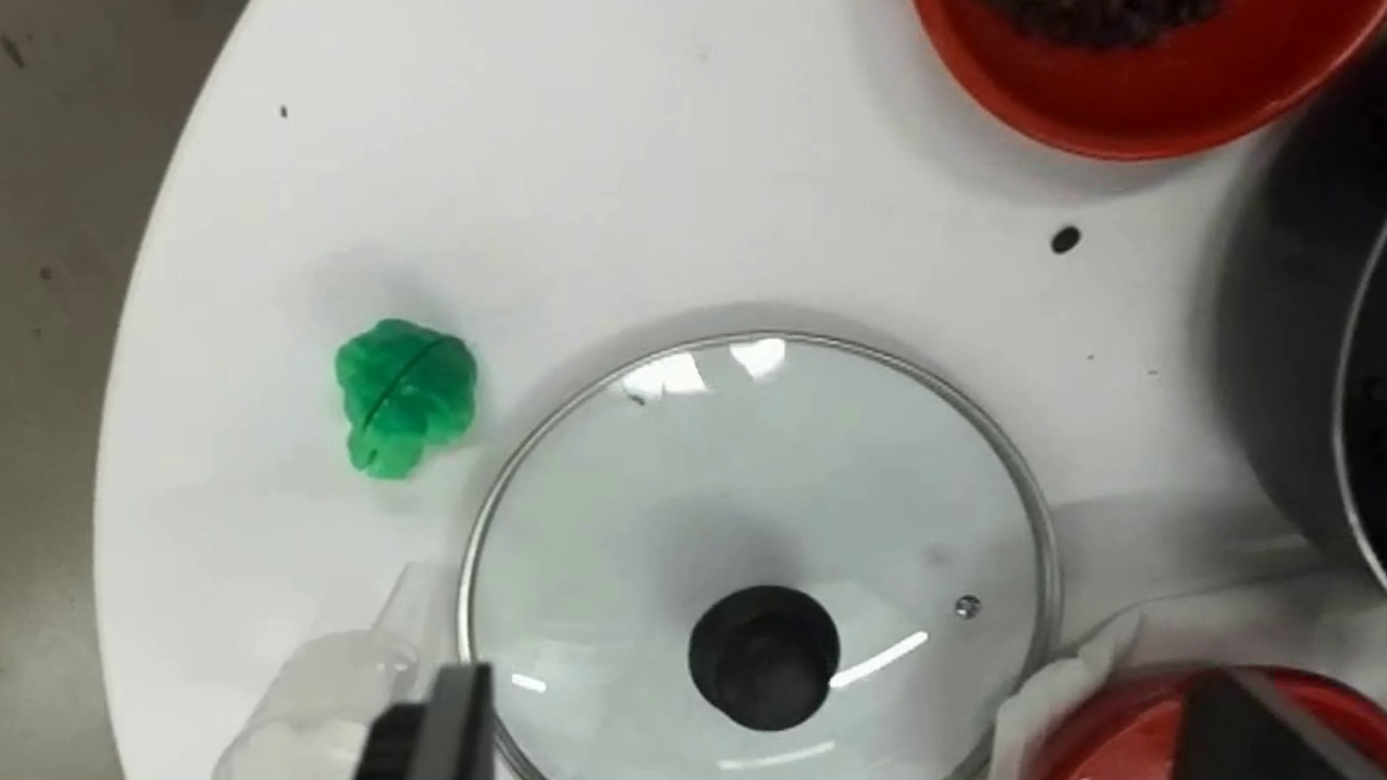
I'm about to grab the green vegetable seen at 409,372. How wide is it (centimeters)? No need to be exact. About 5 centimeters
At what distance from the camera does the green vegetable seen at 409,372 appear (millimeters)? About 437 millimeters
